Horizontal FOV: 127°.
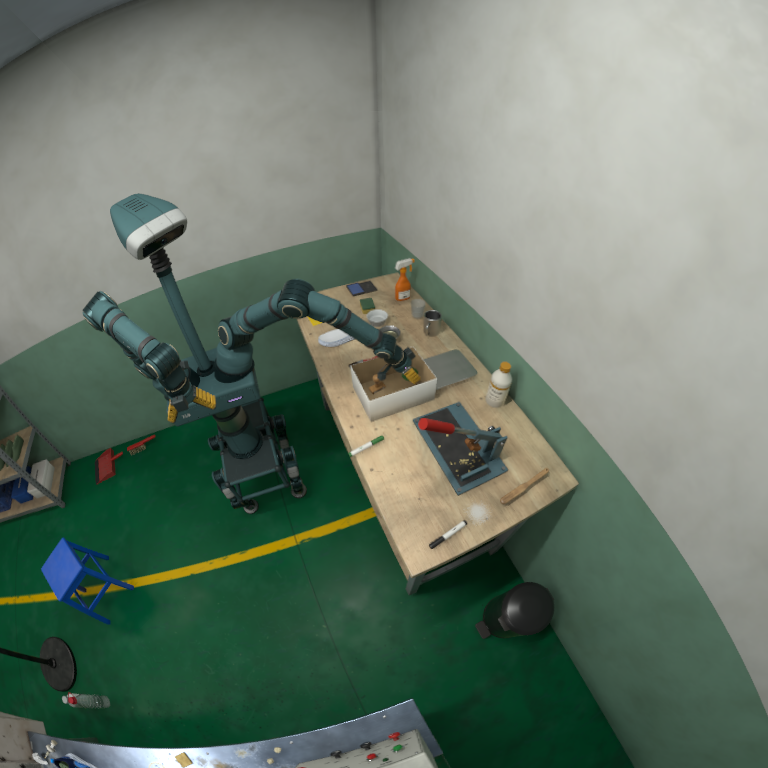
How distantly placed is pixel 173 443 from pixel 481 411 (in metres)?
2.18

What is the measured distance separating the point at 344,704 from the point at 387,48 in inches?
124.47

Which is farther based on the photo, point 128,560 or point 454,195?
point 128,560

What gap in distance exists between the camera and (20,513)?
1.57m

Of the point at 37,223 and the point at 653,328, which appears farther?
the point at 37,223

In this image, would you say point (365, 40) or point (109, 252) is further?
point (109, 252)

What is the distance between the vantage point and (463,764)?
2.963 ft

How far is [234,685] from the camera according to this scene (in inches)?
46.72

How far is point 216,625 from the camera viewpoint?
1411 mm

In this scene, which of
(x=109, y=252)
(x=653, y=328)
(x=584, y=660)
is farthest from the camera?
(x=109, y=252)

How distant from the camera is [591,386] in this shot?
35.15 inches

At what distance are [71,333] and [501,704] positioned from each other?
123.73 inches

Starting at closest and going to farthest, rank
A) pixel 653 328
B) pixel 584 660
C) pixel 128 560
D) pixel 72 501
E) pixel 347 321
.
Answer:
1. pixel 653 328
2. pixel 347 321
3. pixel 584 660
4. pixel 128 560
5. pixel 72 501

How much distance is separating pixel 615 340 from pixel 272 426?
5.431 feet

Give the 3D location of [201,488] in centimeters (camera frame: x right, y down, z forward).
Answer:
(-119.7, 68.6, 199.4)

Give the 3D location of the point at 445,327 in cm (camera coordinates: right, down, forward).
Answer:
(29.1, -26.7, 161.1)

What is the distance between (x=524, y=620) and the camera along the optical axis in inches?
44.90

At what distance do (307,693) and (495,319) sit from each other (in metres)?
1.94

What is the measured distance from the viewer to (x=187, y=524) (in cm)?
181.5

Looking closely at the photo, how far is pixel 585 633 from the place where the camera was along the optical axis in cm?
110.6

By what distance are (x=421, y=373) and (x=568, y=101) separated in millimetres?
1065

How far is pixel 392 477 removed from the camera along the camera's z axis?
3.583 feet

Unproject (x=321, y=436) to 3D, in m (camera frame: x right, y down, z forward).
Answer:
(-0.418, 0.351, 2.284)
